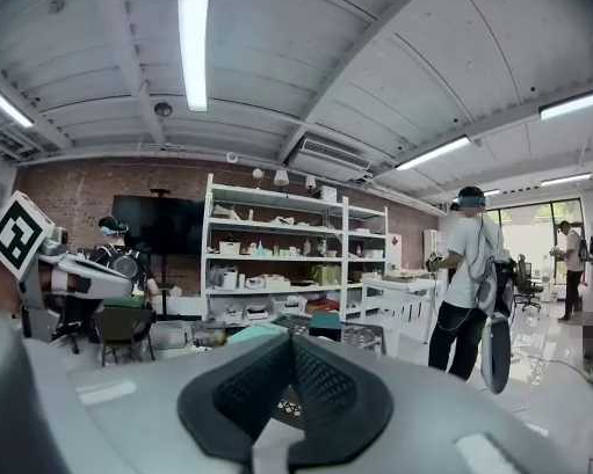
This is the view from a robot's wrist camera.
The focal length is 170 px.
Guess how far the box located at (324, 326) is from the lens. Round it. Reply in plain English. 0.8 m, roughly.
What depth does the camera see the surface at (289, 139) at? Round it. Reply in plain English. I'd estimate 2.4 m.
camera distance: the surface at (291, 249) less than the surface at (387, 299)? No
